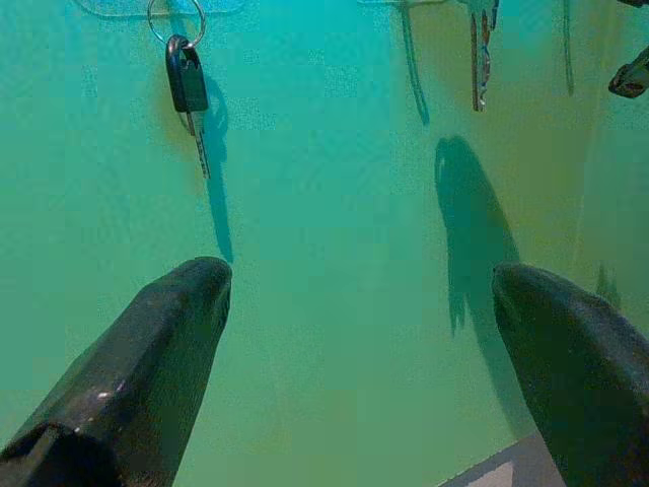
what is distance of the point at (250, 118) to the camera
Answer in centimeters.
15.5 centimeters

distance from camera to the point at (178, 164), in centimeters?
14.9 centimeters

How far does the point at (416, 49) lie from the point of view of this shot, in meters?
0.173 meters

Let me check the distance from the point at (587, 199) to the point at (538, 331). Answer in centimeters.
21.0 centimeters

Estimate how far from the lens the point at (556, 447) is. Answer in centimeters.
7.8 centimeters

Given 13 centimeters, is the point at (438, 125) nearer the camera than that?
no

